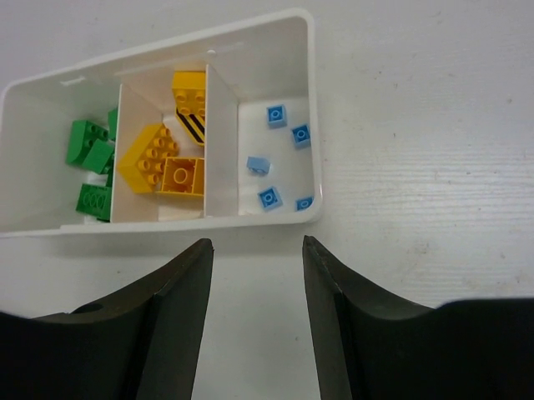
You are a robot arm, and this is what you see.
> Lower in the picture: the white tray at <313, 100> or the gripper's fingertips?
The gripper's fingertips.
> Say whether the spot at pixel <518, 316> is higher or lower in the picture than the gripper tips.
Lower.
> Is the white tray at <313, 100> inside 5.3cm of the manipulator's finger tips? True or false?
False.
